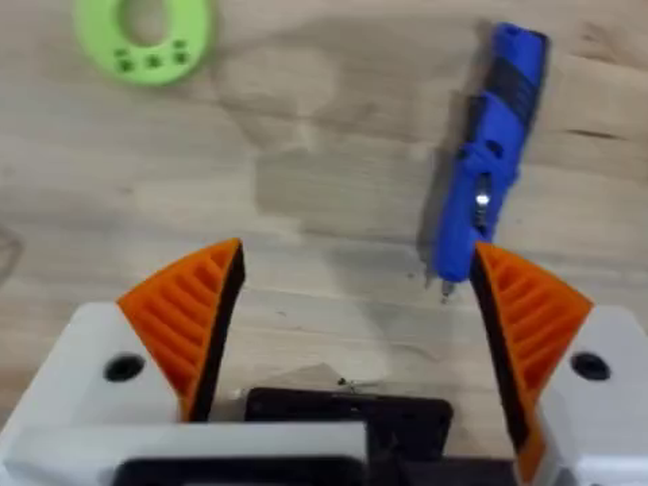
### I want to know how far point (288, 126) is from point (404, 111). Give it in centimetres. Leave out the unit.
9.5

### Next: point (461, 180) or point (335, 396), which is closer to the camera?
point (461, 180)

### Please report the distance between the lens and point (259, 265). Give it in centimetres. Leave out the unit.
42.9

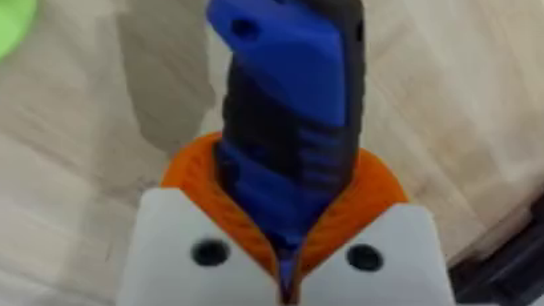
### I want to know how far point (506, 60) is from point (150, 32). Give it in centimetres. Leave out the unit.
28.9

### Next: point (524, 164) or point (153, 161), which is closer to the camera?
point (153, 161)

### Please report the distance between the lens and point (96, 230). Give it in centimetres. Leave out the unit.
34.7

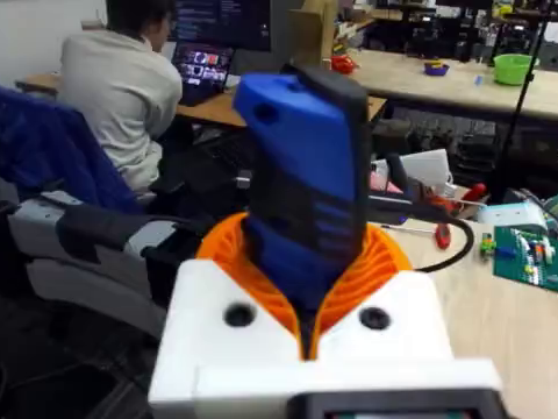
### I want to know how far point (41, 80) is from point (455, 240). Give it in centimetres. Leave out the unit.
197.9

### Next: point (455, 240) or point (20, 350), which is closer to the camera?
point (455, 240)

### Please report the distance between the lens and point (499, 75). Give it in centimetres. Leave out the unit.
220.6

